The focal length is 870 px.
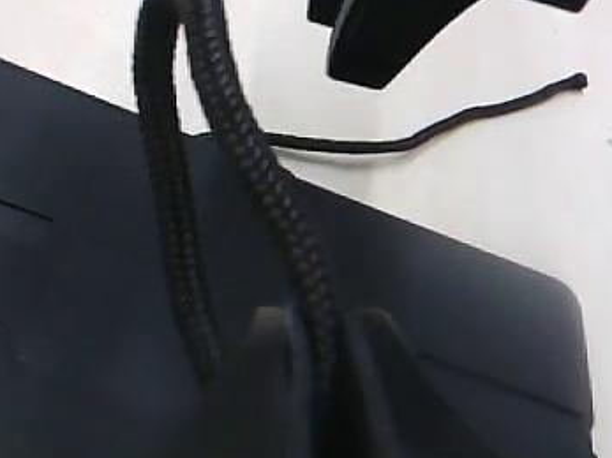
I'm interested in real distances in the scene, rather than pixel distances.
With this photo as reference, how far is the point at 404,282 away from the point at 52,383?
12.3 cm

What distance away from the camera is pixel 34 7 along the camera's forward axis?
422mm

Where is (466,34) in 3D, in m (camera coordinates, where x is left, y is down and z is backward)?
(-0.105, -0.127, -0.558)

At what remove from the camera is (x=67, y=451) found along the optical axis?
0.217m

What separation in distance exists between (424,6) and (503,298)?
116 millimetres

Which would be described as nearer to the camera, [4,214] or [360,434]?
[360,434]

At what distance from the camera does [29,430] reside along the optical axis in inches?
8.56

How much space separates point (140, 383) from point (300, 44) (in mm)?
289

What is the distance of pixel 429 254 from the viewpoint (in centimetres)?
31.2

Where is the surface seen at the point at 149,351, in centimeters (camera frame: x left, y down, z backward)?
(4.3, 3.3, -24.1)

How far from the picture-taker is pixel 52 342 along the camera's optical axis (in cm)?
23.4

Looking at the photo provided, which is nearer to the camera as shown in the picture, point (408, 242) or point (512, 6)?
point (408, 242)

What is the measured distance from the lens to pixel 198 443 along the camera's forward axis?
3.17 inches

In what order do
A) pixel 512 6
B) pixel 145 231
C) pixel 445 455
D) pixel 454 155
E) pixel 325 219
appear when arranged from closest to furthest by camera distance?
pixel 445 455 < pixel 145 231 < pixel 325 219 < pixel 454 155 < pixel 512 6

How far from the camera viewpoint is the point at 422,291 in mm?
297

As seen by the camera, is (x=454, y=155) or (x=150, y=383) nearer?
(x=150, y=383)

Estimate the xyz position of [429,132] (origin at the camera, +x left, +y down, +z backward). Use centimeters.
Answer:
(-6.7, -5.2, -46.5)

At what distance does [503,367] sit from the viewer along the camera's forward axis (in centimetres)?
28.9

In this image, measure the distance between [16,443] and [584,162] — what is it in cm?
38.6

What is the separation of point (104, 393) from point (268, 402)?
0.152 m

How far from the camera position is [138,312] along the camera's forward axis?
0.248 meters

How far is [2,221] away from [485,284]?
0.165m

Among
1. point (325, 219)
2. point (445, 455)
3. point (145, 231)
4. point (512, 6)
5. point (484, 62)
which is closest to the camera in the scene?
point (445, 455)
